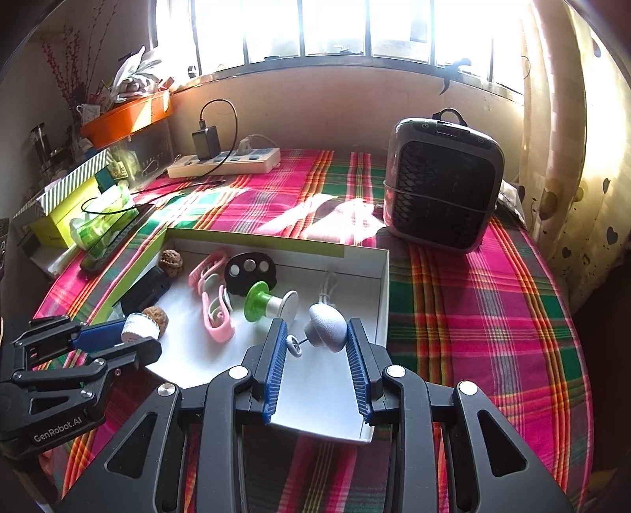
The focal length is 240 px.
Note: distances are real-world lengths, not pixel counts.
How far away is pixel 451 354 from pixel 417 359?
31 mm

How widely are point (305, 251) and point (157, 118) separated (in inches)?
21.80

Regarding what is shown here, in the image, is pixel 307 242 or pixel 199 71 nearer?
pixel 307 242

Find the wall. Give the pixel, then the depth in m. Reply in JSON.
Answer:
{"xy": [385, 300], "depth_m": 0.170}

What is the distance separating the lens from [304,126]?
1.586 feet

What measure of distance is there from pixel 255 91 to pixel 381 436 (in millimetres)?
629

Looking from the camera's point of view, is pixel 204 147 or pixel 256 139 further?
pixel 256 139

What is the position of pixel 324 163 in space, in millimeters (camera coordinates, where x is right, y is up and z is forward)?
(21, 192, 431)

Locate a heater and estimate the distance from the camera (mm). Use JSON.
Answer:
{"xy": [442, 190], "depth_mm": 193}

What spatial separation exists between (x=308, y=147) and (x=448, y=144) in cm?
40.4

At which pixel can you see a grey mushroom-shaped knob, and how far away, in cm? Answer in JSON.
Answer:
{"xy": [326, 326], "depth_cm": 10.7}

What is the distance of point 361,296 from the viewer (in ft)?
0.671

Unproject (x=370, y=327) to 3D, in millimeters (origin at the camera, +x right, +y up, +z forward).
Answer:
(44, -49, 182)

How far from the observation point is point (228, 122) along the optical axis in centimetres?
50.6

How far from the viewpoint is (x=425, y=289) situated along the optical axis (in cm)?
20.8

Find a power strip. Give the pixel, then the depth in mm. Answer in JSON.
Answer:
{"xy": [228, 165], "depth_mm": 408}

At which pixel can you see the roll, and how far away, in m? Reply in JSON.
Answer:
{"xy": [138, 328], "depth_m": 0.128}

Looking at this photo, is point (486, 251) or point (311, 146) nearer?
point (486, 251)

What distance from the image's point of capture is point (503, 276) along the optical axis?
0.700 ft

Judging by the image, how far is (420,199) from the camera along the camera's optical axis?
20.9cm

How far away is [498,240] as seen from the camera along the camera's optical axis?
257 millimetres

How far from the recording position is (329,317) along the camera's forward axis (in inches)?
4.32

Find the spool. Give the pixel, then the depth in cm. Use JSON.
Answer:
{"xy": [268, 302], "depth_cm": 17.4}
